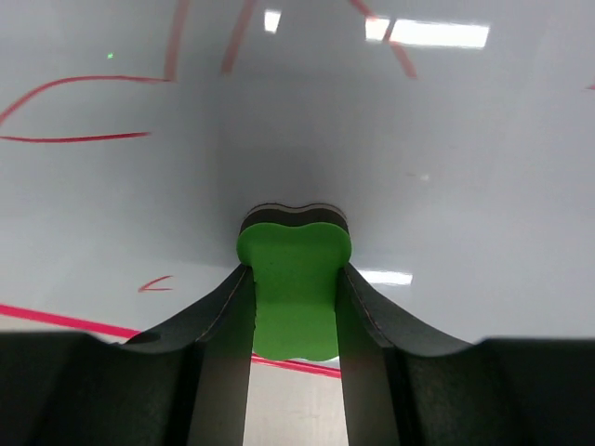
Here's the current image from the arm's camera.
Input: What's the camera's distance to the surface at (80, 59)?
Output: 11.7 cm
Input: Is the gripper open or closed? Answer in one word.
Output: Closed
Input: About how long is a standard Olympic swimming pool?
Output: A standard Olympic swimming pool is 50 metres long.
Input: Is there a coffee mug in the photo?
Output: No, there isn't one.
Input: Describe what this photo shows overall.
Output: Two dark gripper fingers are on either side of a green eraser with a dark edge, over a shiny white surface like a whiteboard. Red marker lines are drawn on the surface, and bright light reflects off it. A pinkish-red line runs along the lower part of the view.
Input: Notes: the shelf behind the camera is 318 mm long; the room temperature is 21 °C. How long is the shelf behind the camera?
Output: 318 mm
